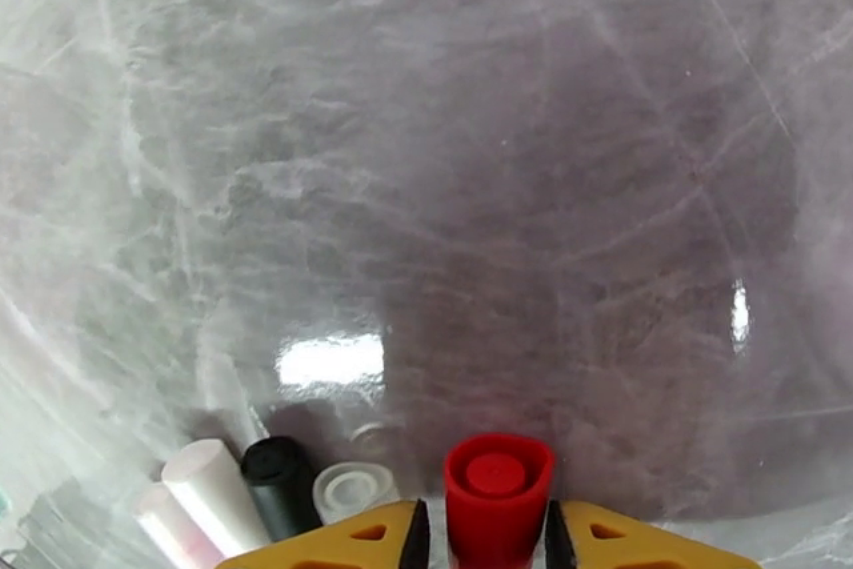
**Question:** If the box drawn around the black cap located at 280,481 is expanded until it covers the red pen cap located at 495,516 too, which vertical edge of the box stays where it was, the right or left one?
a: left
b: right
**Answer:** a

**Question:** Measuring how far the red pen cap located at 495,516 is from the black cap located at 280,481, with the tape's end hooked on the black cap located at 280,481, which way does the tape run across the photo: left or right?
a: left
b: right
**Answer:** b

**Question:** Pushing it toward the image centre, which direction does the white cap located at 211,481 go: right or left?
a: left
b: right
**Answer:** b

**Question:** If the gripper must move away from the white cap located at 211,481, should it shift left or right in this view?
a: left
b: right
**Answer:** b

